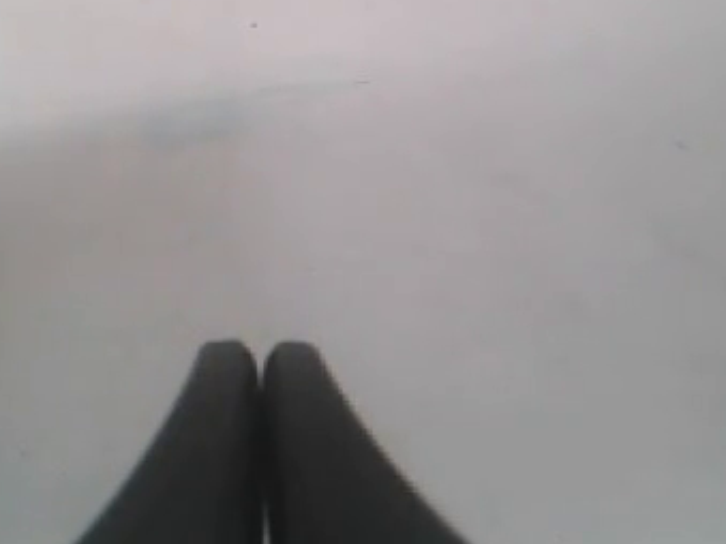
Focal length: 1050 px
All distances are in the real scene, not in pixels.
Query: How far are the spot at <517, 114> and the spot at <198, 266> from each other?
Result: 16.6 centimetres.
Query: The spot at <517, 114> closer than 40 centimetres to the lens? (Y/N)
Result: N.
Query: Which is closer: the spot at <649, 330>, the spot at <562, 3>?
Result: The spot at <649, 330>.
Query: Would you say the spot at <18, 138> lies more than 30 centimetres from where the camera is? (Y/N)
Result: Y.
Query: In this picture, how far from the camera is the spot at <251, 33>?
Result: 57.8 centimetres.
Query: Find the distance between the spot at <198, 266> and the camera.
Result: 42.6 centimetres.
